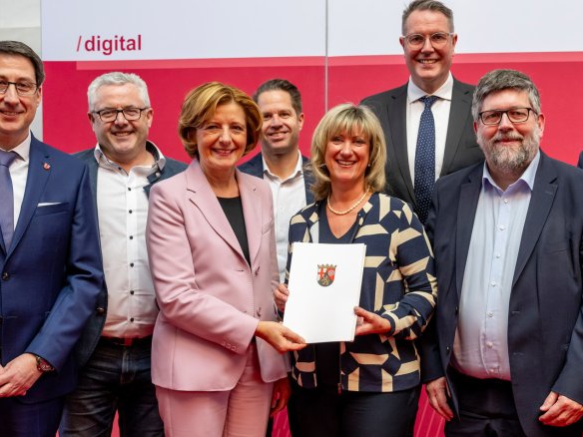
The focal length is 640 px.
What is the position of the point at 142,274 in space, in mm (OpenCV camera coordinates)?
(-687, 261, 3041)

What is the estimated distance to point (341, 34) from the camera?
4.49 meters

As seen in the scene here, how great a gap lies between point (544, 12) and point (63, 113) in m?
3.57

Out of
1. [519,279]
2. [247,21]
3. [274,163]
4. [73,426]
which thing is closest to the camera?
[519,279]

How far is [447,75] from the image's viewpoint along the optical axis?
132 inches

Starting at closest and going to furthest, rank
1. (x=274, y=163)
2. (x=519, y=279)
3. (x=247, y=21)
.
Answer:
(x=519, y=279) < (x=274, y=163) < (x=247, y=21)

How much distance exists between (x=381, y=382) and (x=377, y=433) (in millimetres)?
189

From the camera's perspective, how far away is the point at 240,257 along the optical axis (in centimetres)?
253

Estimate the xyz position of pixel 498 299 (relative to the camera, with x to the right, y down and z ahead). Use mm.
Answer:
(799, 315, 2419)

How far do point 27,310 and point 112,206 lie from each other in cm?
68

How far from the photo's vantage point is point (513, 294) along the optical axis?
2.36 m

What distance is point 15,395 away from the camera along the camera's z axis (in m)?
2.57

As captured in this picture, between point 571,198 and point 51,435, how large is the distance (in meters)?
2.28

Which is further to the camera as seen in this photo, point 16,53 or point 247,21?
point 247,21

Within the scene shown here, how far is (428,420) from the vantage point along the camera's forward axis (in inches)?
179

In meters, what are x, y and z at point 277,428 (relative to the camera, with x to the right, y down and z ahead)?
(-0.10, 1.56, 4.80)

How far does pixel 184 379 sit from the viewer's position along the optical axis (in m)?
2.45

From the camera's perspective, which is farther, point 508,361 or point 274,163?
point 274,163

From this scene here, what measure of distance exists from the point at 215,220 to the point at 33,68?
1007 millimetres

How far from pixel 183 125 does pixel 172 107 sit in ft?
7.45

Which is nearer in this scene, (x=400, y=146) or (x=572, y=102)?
(x=400, y=146)

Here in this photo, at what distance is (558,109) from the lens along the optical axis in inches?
166

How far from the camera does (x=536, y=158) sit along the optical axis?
8.25 feet
